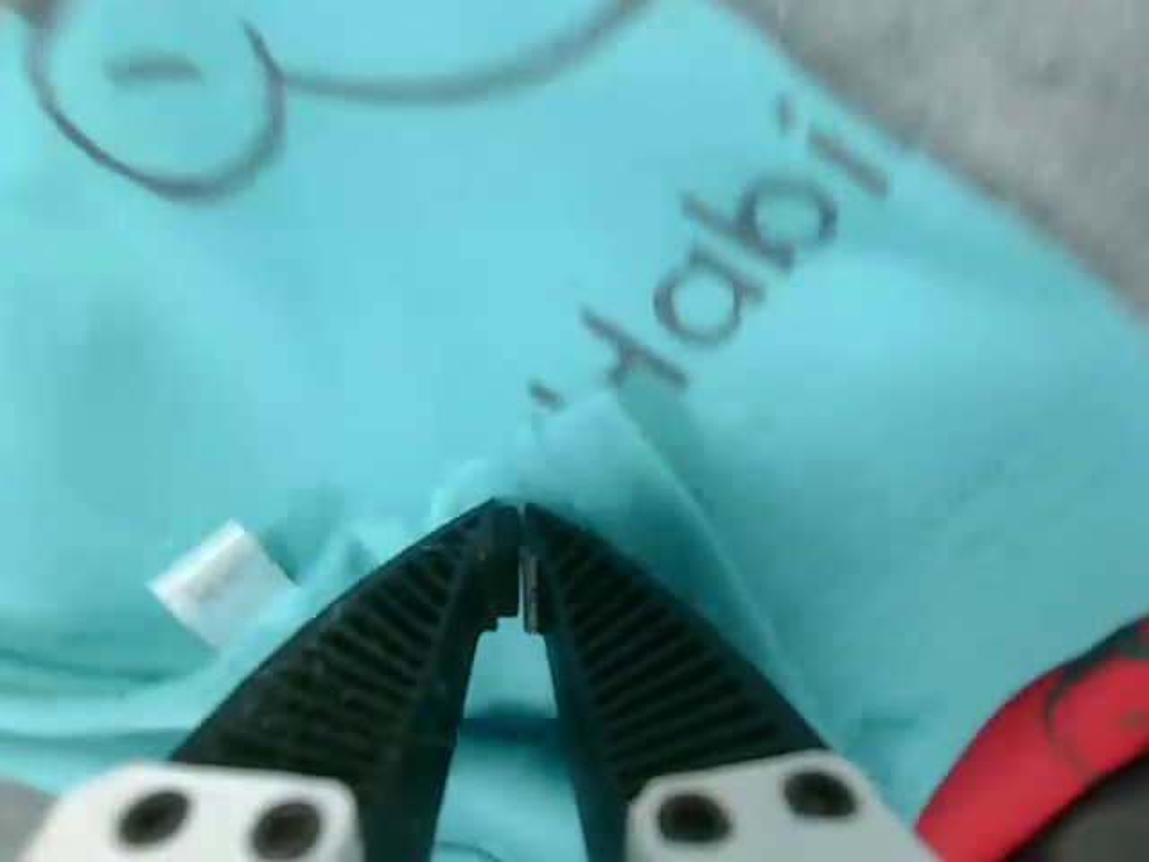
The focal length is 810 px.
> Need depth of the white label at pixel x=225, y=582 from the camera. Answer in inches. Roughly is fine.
about 5 in
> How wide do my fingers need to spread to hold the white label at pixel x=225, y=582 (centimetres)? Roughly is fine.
about 2 cm
